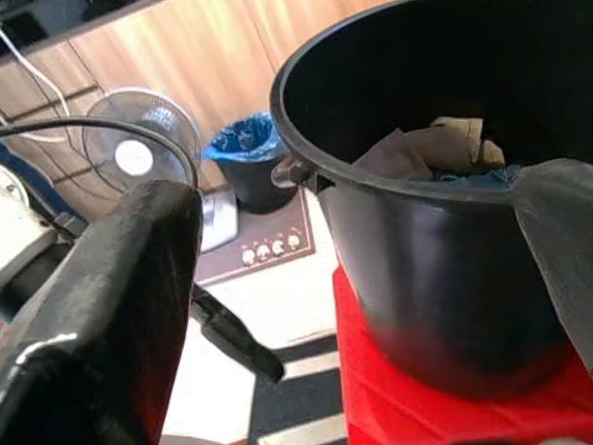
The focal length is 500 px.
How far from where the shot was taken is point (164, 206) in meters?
0.081

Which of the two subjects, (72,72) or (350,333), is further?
(72,72)

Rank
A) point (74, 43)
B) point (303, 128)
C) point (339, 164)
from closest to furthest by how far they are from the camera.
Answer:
point (339, 164), point (303, 128), point (74, 43)

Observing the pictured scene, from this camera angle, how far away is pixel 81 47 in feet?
4.378

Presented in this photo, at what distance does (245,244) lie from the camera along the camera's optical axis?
57.93 inches

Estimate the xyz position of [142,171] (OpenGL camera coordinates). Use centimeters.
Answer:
(-39.6, 13.2, -131.0)

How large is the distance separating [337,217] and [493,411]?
23.3 centimetres

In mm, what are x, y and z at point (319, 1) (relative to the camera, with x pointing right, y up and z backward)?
(62, 578, -1286)

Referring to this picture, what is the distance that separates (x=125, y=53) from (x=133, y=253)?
1429 millimetres

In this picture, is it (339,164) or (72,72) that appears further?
(72,72)

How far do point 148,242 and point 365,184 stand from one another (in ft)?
0.691

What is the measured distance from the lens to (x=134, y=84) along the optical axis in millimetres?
1414

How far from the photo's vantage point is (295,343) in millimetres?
1026

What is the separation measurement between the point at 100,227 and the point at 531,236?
0.255 ft

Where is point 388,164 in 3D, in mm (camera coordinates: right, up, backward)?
(92, 58, -487)

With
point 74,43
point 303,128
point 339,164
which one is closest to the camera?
point 339,164

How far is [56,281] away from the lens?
0.065 meters

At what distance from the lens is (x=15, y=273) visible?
25.2 centimetres

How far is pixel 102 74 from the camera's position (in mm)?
1389

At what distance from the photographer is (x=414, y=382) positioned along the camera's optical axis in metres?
0.454

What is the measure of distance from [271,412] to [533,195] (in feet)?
3.037

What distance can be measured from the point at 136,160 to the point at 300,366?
2.223ft

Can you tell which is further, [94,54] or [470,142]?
[94,54]
